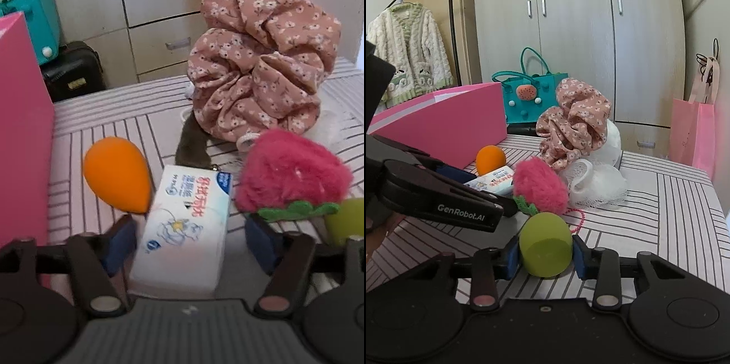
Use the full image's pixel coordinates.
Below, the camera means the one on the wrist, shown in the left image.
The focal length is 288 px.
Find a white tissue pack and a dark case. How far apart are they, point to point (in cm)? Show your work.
White tissue pack: at (185, 228), depth ≈ 14.4 cm
Dark case: at (74, 70), depth ≈ 70.1 cm
Difference in the image plane ≈ 39.8 cm
Depth difference = 70.1 - 14.4 = 55.7 cm
Distance = √(difference in the image plane² + depth difference²) = √(39.8² + 55.7²) = 68.5 cm
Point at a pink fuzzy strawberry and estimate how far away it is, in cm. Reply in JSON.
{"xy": [293, 174], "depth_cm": 13.6}
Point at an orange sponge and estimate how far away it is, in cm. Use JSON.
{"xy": [118, 180], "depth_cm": 16.2}
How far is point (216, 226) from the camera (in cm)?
14.4
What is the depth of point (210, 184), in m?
0.164
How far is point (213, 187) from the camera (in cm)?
16.2
